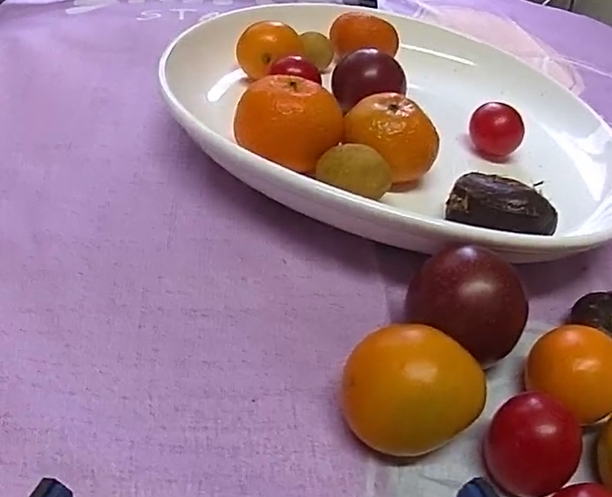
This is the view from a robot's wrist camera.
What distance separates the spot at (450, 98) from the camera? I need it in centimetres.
32.7 cm
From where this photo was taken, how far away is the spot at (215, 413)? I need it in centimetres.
14.9 cm
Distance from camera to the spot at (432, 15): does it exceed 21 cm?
yes
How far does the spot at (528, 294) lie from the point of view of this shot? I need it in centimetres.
21.0 cm
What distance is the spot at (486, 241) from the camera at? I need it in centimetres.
17.4 cm
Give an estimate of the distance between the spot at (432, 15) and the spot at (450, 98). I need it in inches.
7.3 in
